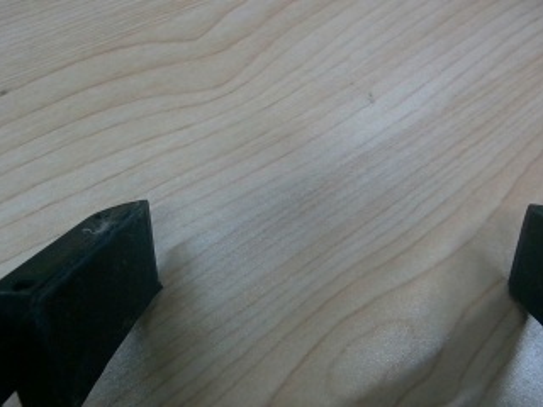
Prompt: Which is nearer in depth, the spot at pixel (445, 107) or the spot at pixel (221, 299)?
Response: It's the spot at pixel (221, 299).

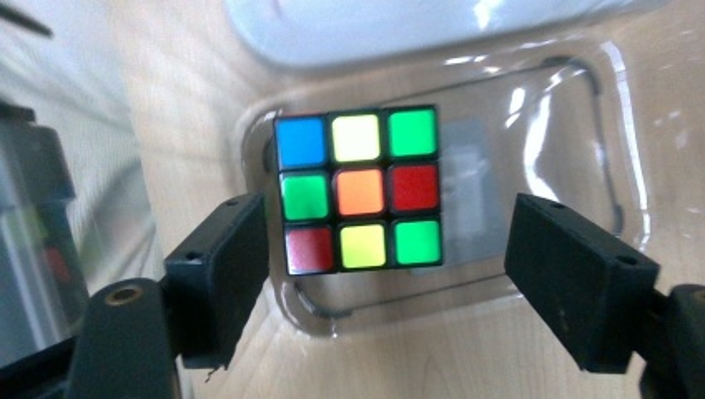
Prompt: Which is nearer in depth, the spot at pixel (554, 308) or the spot at pixel (333, 67)?
Response: It's the spot at pixel (554, 308).

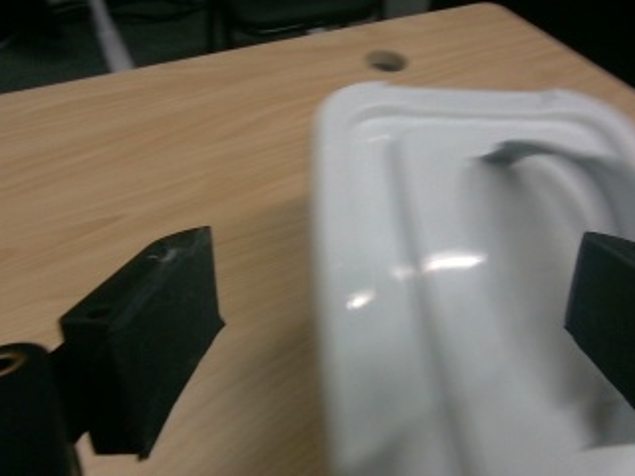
Prompt: Which is nearer in depth, the spot at pixel (173, 363) or the spot at pixel (96, 231)?
Response: It's the spot at pixel (173, 363).

